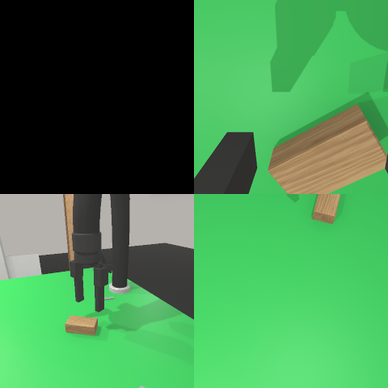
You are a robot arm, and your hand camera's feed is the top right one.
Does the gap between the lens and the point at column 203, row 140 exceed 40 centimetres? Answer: no
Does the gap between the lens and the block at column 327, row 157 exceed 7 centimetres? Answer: yes
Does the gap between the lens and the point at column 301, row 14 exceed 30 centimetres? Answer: no
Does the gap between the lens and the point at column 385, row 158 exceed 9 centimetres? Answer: yes
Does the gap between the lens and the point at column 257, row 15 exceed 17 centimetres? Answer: no
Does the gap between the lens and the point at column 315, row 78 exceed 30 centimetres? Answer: no
